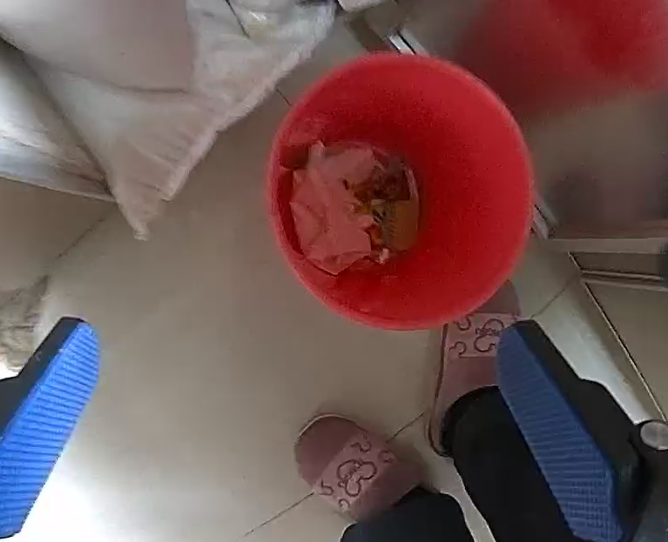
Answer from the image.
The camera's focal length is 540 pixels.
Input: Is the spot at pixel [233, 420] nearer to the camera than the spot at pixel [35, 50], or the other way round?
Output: the spot at pixel [35, 50]
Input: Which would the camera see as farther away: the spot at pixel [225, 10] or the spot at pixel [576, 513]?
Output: the spot at pixel [225, 10]
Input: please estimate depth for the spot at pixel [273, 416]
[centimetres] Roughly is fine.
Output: 64 centimetres
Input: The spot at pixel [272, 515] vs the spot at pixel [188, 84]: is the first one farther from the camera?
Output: yes
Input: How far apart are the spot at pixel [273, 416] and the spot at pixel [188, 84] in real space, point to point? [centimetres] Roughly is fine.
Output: 40 centimetres
